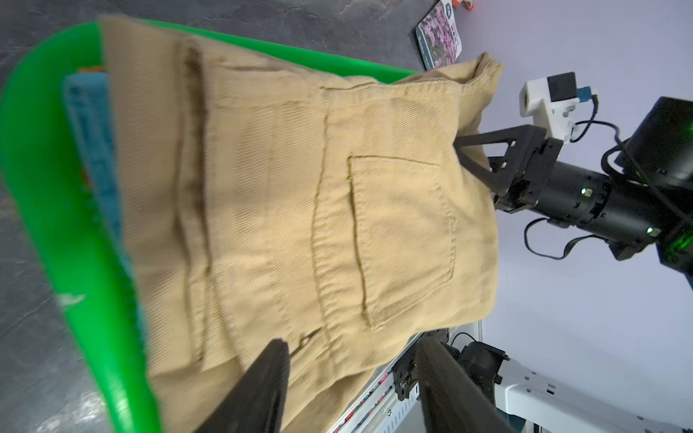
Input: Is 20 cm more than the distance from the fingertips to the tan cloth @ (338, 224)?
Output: yep
